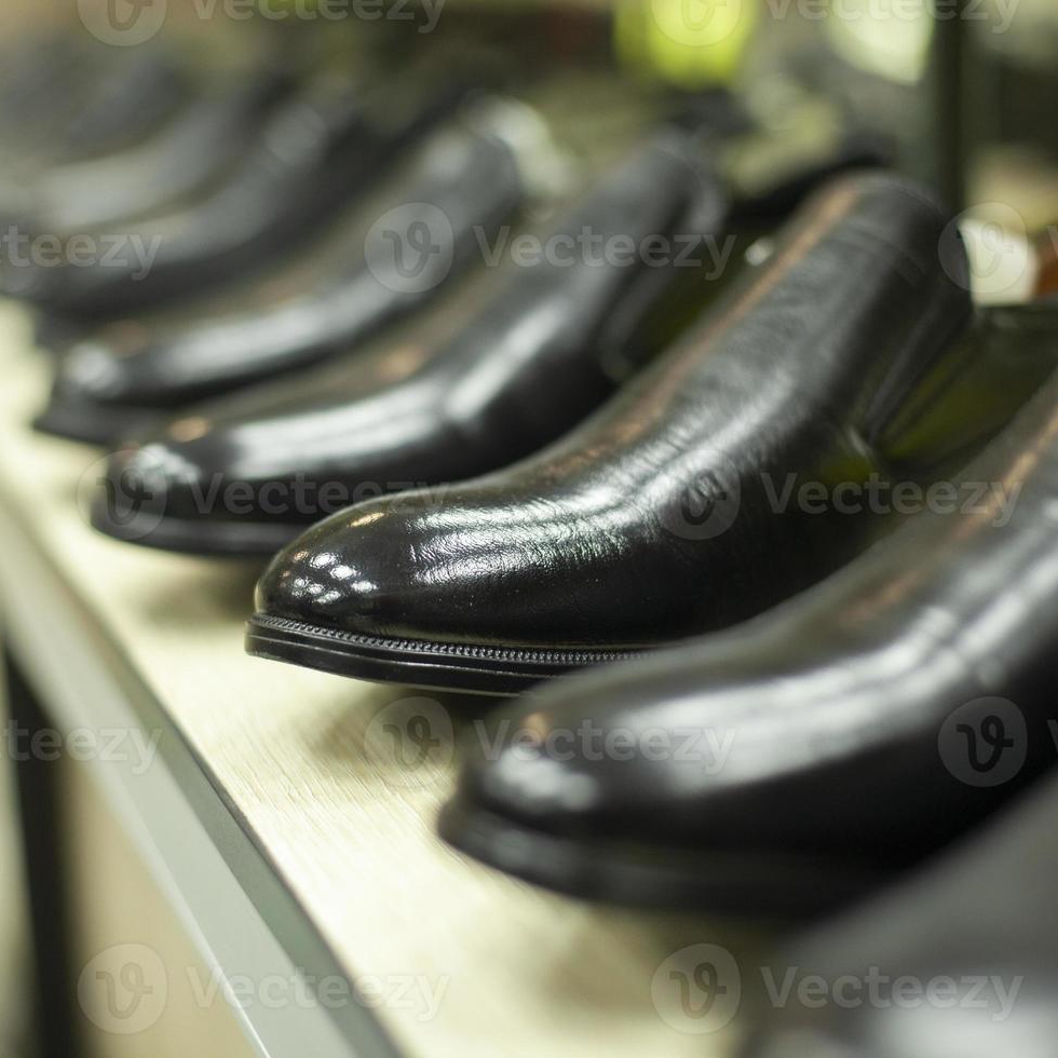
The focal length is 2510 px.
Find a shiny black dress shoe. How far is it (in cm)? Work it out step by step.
Position in the image: (648, 479)
Opposite edges: (298, 663), (965, 276)
Apparent span = √((965 − 298)² + (663 − 276)²) = 771 px
Physical span ≈ 23.0 cm
Distance from the camera = focal length × physical span ÷ apparent span = 2510 × 23.0 ÷ 771 = 74.9 cm
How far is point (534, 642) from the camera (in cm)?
72.2
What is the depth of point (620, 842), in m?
0.592
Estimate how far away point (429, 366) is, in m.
0.924
